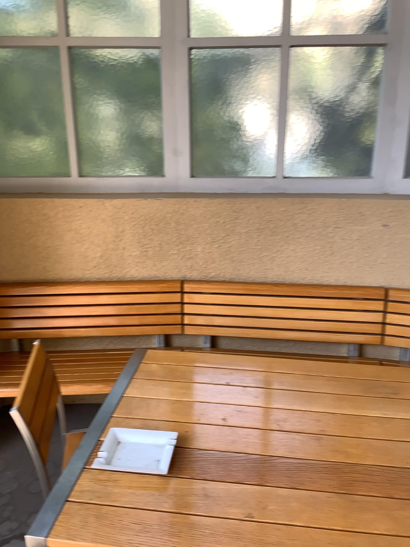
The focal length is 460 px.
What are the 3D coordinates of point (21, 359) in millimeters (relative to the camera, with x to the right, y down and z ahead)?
(-990, 495, 2465)

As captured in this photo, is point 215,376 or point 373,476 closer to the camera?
point 373,476

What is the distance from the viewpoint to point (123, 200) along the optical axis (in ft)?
7.91

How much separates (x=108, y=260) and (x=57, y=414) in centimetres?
92

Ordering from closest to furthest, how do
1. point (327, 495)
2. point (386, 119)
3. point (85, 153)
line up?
point (327, 495) → point (386, 119) → point (85, 153)

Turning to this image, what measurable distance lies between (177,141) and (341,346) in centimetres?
143

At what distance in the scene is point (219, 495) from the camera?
3.64ft

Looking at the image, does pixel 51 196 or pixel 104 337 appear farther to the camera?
pixel 104 337

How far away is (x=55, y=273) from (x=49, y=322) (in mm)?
275

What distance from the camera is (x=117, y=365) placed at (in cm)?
231

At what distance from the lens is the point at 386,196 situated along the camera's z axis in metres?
2.35

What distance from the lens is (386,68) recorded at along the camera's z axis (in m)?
2.28

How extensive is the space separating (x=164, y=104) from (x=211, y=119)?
0.87 ft

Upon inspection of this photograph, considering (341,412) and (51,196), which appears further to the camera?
(51,196)

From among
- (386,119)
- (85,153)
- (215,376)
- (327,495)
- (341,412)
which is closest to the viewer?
(327,495)

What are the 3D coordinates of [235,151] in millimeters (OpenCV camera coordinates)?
(169, -637, 2506)

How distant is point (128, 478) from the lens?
116 cm

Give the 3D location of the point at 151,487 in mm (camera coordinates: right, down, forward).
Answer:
(-131, 548, 1136)

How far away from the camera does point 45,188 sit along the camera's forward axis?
2.40m

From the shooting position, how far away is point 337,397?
1506 millimetres

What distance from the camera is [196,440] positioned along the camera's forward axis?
1.30m

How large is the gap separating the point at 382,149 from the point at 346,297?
785 mm

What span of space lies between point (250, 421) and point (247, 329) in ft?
3.74
